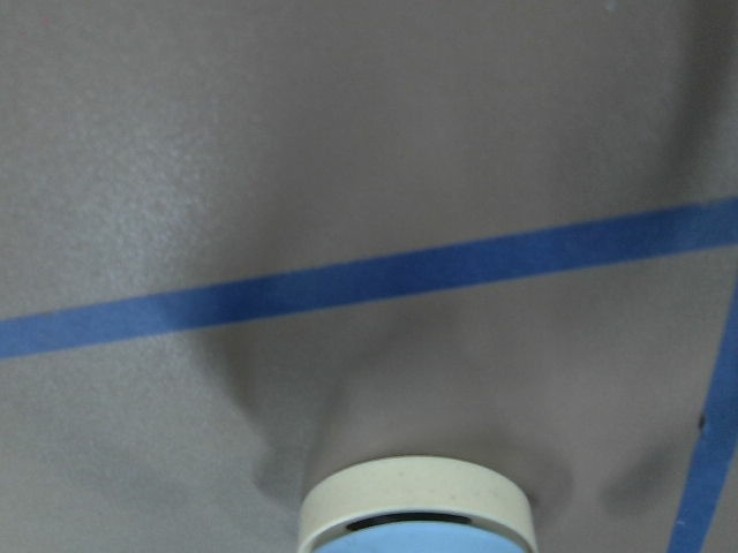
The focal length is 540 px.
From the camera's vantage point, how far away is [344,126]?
9.4cm

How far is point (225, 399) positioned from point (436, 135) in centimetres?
8.9

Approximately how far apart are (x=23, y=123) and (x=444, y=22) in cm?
7.5

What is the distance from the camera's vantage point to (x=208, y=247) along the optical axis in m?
0.111

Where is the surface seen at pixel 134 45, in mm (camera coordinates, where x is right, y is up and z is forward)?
(-38, 38, 86)

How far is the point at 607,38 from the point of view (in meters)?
0.084

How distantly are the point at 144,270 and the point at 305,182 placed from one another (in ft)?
0.138

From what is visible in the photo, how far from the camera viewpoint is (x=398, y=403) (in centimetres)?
14.1

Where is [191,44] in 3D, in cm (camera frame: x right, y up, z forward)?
(-2.8, 3.8, 8.6)

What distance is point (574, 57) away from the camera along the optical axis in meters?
0.086

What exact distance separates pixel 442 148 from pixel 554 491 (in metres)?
0.121

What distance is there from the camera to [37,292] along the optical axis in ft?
0.392

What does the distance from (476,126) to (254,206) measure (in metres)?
0.045

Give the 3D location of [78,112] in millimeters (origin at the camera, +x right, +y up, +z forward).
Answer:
(-51, 29, 93)

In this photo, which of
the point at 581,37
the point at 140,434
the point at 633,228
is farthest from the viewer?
the point at 140,434

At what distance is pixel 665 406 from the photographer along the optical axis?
0.459 ft

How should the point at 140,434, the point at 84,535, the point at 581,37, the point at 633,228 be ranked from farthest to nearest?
1. the point at 84,535
2. the point at 140,434
3. the point at 633,228
4. the point at 581,37

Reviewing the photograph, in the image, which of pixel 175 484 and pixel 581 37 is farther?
pixel 175 484

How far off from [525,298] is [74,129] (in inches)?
3.75

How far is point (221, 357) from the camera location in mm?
132

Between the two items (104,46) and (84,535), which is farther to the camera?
(84,535)

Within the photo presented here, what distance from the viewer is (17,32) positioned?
0.279ft

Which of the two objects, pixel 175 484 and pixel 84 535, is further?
pixel 84 535
